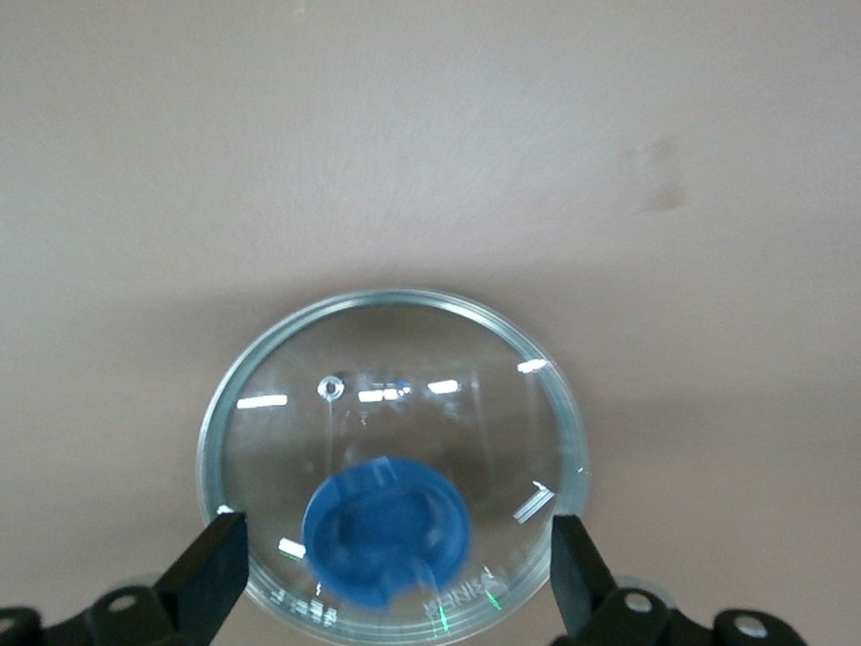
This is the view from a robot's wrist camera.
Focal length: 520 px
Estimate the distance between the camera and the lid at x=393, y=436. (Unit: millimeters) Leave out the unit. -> 236
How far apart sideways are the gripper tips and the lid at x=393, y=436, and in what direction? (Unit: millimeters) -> left 8
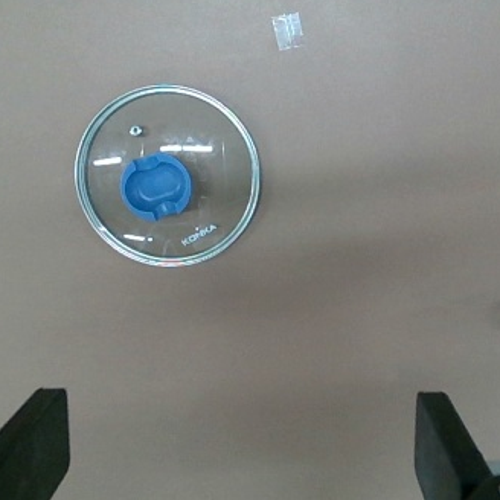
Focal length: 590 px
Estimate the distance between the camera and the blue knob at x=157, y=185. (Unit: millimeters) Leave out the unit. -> 521
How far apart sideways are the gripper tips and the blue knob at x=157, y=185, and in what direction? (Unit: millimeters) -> left 100
